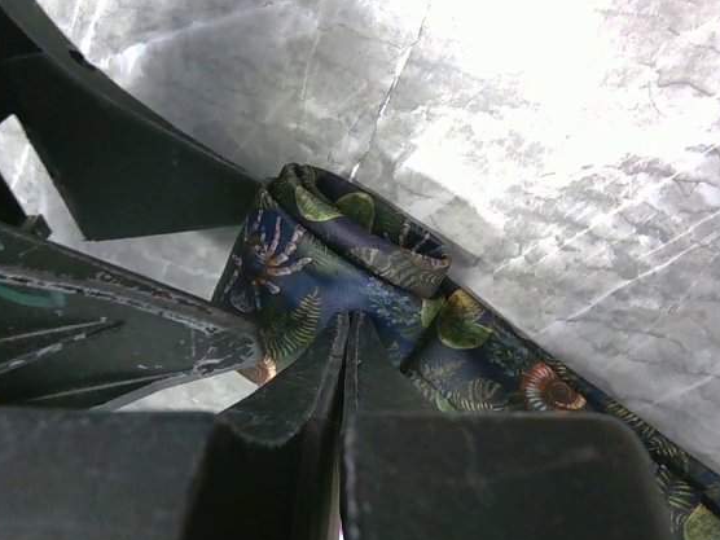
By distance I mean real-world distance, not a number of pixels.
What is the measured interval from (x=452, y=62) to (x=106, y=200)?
0.422ft

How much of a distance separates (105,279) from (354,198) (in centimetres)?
7.5

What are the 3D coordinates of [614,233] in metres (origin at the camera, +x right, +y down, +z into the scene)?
(0.073, -0.010, 0.143)

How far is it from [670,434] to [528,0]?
133 mm

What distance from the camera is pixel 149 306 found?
120 mm

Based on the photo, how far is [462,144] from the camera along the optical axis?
6.18 inches

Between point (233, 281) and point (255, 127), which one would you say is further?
point (255, 127)

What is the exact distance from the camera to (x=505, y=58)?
0.145m

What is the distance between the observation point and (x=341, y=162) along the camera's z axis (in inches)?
7.02

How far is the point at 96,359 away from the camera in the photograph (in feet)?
0.419

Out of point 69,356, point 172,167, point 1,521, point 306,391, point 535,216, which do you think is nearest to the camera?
point 1,521

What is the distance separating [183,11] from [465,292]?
5.93 inches

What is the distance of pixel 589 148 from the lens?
141mm

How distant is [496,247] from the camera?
16.0 centimetres

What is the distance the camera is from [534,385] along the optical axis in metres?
0.155

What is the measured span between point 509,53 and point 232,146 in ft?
0.357

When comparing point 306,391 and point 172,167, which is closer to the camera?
point 306,391

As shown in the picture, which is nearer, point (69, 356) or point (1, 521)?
point (1, 521)

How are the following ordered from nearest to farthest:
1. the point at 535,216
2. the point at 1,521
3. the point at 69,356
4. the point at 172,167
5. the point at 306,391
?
1. the point at 1,521
2. the point at 306,391
3. the point at 69,356
4. the point at 535,216
5. the point at 172,167

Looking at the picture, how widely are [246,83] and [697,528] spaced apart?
8.01 inches

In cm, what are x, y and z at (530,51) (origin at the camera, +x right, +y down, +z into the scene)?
(4.8, -6.2, 14.1)

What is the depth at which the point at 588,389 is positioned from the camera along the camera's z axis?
0.154 metres

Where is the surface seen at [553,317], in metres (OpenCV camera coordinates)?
(0.060, 0.015, 0.157)
